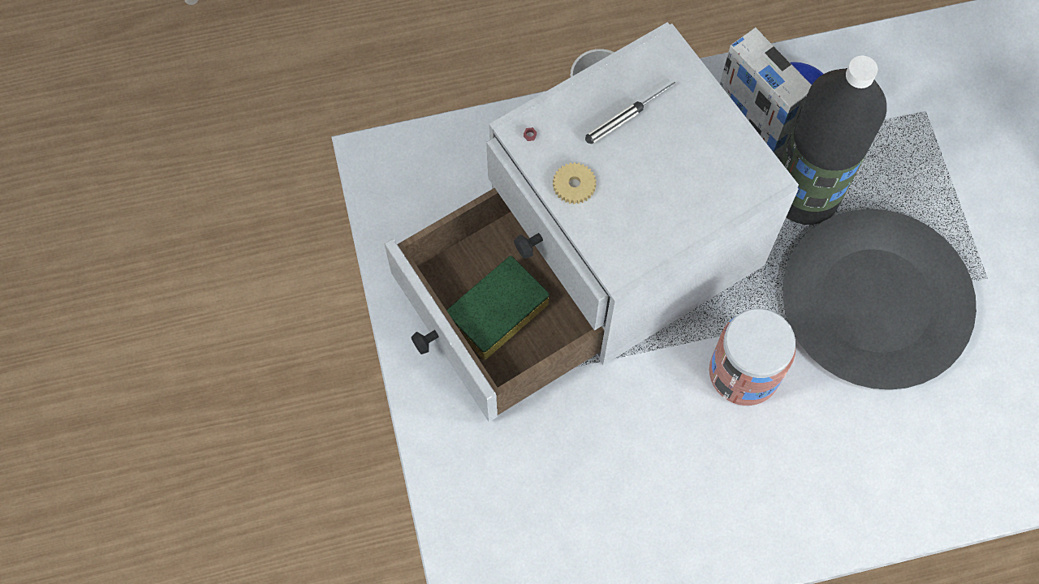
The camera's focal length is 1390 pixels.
the gear at column 579, row 175 distance from viewpoint - 1.50 m.
the jar at column 752, row 356 depth estimate - 1.54 m.
more distant: the surface at column 901, row 227 or the surface at column 26, row 543 - The surface at column 26, row 543.
front-most of the surface at column 35, row 373, the surface at column 432, row 257 - The surface at column 432, row 257.
